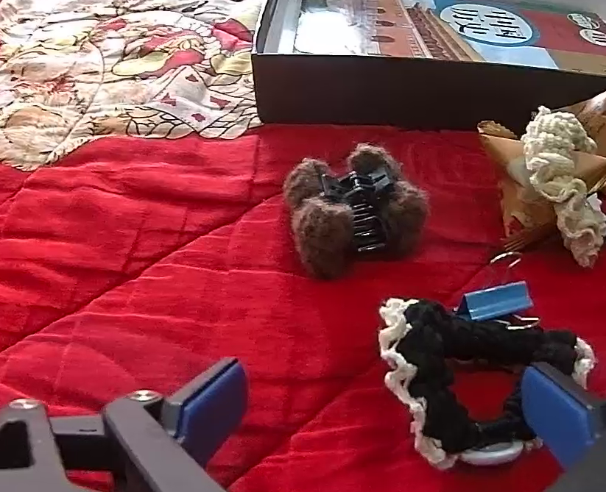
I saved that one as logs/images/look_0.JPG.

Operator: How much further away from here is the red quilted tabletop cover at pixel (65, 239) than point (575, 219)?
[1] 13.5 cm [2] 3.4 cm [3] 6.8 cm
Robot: 2
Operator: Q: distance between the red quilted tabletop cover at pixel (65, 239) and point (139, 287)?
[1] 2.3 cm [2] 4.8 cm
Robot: 2
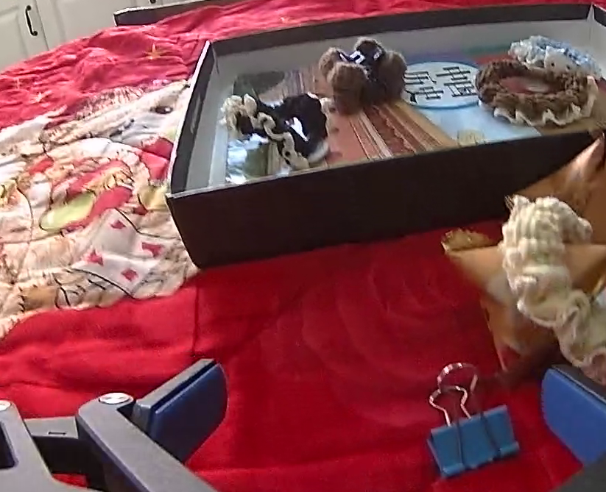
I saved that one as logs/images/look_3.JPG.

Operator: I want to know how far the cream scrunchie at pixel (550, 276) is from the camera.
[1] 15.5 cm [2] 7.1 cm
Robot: 1
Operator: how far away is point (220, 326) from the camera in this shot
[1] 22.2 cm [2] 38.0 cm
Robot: 1
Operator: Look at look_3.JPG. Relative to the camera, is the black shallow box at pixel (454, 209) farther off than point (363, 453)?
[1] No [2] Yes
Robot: 2
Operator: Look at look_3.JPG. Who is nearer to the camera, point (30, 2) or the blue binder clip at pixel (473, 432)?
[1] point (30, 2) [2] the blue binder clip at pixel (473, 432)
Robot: 2
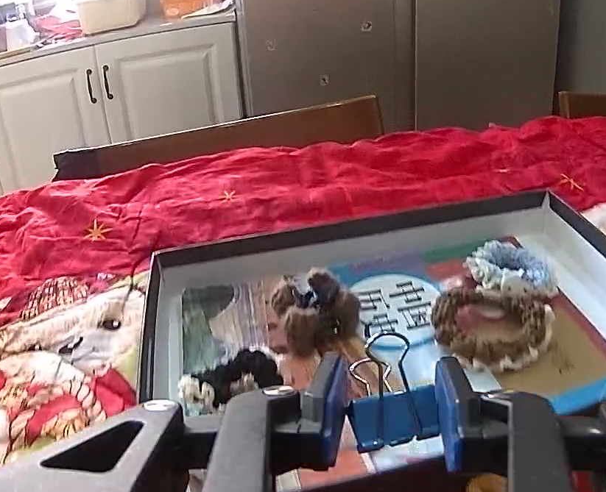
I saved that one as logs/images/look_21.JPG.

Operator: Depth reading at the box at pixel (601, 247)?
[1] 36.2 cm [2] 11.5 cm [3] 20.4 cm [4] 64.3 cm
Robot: 1
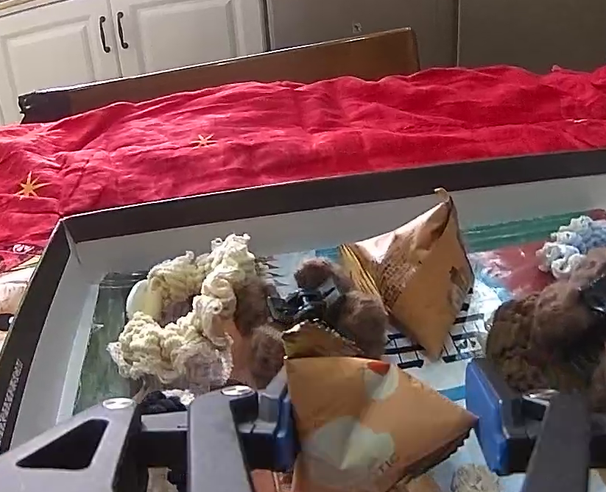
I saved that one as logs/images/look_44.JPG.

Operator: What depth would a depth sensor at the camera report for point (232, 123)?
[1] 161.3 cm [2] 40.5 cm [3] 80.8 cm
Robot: 2
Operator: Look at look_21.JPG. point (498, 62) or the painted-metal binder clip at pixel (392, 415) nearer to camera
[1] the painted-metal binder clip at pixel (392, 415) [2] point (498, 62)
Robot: 1
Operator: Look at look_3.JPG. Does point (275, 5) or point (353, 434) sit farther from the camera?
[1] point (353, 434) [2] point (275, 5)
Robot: 2
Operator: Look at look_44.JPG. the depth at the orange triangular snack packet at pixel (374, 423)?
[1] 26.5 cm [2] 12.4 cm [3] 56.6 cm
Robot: 2
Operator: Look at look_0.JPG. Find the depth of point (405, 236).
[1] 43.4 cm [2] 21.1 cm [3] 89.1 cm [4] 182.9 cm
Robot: 2
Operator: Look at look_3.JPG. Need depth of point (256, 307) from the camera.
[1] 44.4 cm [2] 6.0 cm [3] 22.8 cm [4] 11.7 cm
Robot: 3
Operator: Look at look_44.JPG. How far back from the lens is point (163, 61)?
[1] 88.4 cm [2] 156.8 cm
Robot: 2
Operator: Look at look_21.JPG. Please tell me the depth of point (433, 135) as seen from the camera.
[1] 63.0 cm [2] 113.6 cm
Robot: 1
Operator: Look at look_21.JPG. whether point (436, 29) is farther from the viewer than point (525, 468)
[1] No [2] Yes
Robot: 2
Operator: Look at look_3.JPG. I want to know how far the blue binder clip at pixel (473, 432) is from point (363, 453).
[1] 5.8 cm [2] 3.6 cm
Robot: 2
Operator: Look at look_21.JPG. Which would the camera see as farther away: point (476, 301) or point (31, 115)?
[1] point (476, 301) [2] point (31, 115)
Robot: 2
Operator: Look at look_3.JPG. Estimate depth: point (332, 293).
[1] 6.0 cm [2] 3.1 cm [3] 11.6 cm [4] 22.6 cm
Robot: 4
